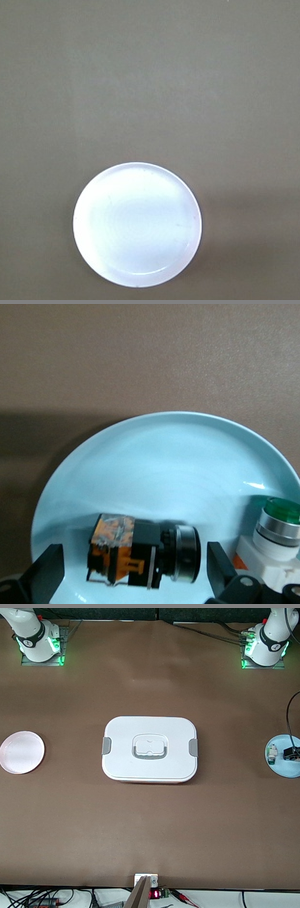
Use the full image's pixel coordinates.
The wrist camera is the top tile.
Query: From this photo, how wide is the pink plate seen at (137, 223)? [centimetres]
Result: roughly 18.7 cm
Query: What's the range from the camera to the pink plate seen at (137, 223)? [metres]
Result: 0.553 m from the camera.
